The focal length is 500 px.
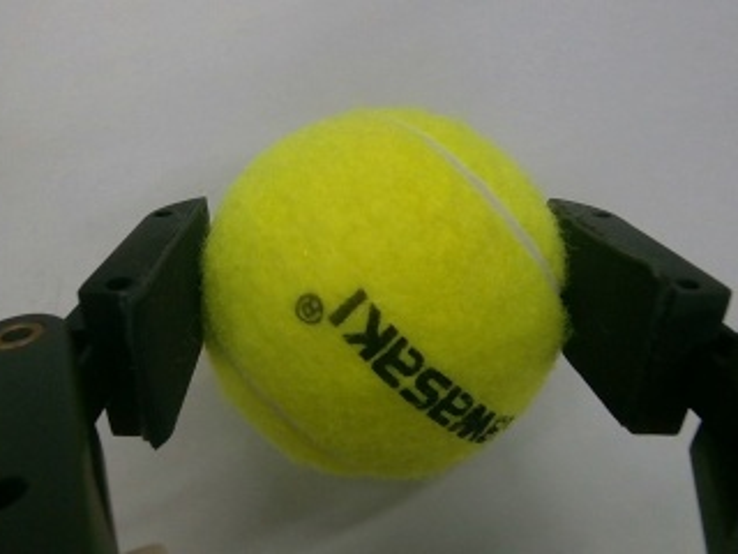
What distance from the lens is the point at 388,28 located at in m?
0.155

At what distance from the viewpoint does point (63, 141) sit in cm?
13.7

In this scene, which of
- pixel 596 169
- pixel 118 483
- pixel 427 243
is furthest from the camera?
pixel 596 169

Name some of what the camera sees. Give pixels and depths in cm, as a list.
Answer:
- yellow tennis ball (381,292): 7.8 cm

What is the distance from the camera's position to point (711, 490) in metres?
0.074

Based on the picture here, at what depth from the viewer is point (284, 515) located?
112mm

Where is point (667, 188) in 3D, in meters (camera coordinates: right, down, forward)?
(0.083, -0.025, 0.143)

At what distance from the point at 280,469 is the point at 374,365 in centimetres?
5.0

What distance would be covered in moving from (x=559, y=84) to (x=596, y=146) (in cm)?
2.3

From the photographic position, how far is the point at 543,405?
0.123 meters

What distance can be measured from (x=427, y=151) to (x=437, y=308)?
2.6 centimetres

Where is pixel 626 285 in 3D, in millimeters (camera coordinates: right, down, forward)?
(43, 1, 86)

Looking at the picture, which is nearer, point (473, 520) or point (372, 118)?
point (372, 118)

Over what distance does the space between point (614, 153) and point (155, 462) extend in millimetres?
146

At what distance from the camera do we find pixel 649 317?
80 mm

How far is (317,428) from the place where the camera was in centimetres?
8.7

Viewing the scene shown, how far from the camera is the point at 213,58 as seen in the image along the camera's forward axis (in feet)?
0.488

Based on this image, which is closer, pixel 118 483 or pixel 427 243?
pixel 427 243
